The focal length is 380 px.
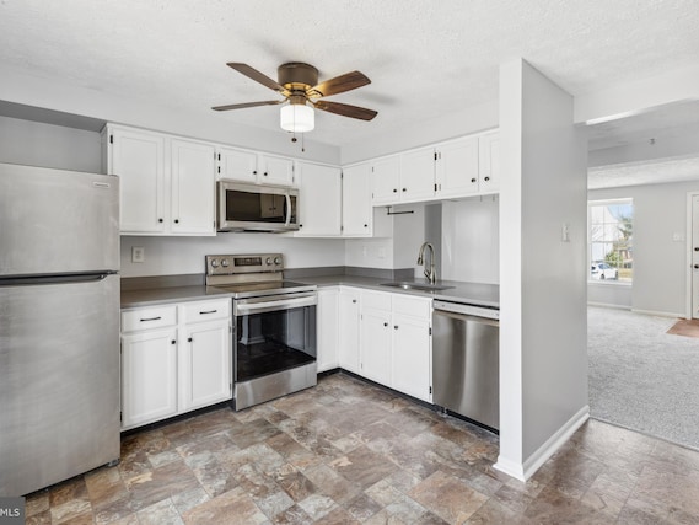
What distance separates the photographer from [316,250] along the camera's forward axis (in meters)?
4.25

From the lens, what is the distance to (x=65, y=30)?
6.02ft

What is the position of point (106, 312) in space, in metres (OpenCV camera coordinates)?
(-1.40, 0.29, 2.12)

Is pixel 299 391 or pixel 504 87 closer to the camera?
pixel 504 87

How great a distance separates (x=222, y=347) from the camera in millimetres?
2886

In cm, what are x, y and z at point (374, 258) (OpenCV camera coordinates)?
(26, -4, 421)

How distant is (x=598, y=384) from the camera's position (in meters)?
3.66

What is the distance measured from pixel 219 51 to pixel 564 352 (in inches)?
114

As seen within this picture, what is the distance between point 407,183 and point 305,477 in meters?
2.44

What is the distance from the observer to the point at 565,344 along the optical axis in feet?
8.81

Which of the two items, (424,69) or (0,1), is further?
(424,69)

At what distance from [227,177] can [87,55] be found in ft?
4.21

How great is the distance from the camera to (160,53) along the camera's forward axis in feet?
6.78

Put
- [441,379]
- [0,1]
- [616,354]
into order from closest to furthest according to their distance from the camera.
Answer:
[0,1] < [441,379] < [616,354]

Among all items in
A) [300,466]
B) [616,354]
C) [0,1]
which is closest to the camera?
[0,1]

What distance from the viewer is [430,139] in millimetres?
3241

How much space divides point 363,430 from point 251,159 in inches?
95.0

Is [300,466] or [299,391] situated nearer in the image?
[300,466]

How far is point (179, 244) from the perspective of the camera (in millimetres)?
3233

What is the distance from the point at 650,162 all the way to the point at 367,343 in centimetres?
354

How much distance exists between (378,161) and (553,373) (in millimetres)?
2298

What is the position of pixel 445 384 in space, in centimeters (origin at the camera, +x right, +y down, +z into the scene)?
(70, 90, 283)

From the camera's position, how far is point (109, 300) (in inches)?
84.0
